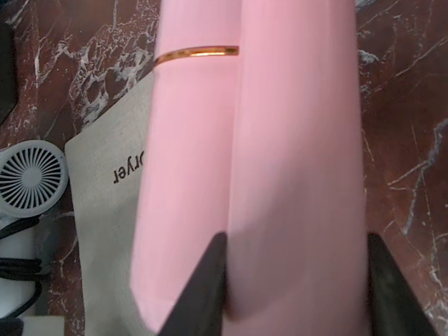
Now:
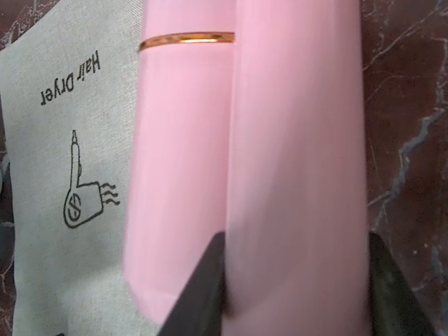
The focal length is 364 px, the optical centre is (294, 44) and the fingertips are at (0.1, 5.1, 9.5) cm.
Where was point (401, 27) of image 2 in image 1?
[435, 39]
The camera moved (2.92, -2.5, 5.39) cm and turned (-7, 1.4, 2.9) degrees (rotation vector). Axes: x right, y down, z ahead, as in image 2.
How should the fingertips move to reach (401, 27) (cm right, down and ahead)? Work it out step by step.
Same point in image 1: (435, 39)
Lens distortion: small
With the camera's turn undone = (435, 39) rotated by (7, -1.4, -2.9) degrees = (425, -12)
Parallax in y = -12 − 27 = -39 px
Pixels from centre = -12 − 44 = -56 px
Depth = (focal length × move down − pixels from centre × move ahead) / parallax = (364 × (-2.5) − (-56) × 5.39) / (-39) = (-910 − (-301.84)) / (-39) = -608.16 / (-39) = 15.6 cm
Right of the camera = (x − centre x) × depth / focal length = (401 − 294) × 15.6 / 364 = 4.6 cm
Down from the camera = (y − centre y) × depth / focal length = (27 − 44) × 15.6 / 364 = -0.7 cm
Offset = (right, down, depth) − fingertips = (4.6, -0.7, 15.6) − (0.1, 5.1, 9.5) = (4.5, -5.8, 6.1) cm
Would the fingertips close on that exact spot? no
